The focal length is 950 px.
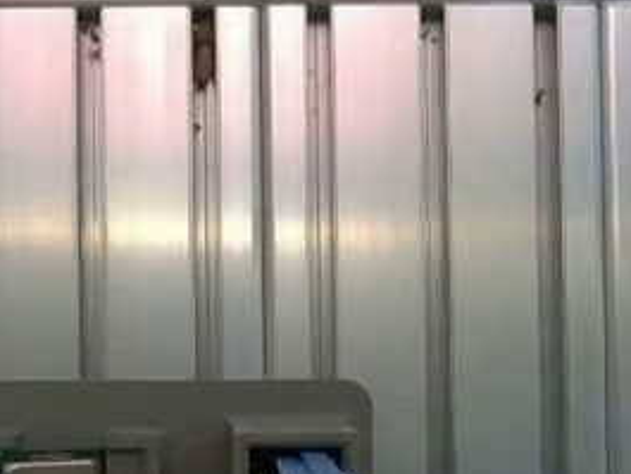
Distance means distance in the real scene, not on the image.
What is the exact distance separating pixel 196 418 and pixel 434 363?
8.5cm

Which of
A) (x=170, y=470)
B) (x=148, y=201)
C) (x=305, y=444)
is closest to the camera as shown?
(x=305, y=444)

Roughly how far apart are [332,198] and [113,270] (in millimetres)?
80

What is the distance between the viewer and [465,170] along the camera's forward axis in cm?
33.9

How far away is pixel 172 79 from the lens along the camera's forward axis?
0.335m

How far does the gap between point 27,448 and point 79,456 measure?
0.057 ft

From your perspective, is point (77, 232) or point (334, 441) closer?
point (334, 441)

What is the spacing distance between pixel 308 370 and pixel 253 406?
24 millimetres

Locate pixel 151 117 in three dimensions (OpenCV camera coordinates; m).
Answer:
(-0.057, -0.041, 0.332)

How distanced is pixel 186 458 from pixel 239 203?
8.9 cm

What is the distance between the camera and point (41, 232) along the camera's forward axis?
32.4cm

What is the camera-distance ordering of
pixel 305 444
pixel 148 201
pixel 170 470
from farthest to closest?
pixel 148 201 → pixel 170 470 → pixel 305 444

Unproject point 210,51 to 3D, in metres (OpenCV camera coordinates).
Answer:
(-0.037, -0.065, 0.342)

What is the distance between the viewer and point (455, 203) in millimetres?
337

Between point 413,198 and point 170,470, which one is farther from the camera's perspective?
point 413,198

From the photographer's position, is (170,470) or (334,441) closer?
(334,441)

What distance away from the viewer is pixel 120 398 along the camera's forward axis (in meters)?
0.310

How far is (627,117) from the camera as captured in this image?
34.7 centimetres

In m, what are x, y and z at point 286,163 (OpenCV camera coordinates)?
(-0.010, -0.025, 0.334)

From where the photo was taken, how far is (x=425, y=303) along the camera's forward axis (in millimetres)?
332

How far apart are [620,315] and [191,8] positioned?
185 millimetres

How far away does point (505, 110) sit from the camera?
343mm

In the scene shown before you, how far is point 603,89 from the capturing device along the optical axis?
34.9 cm
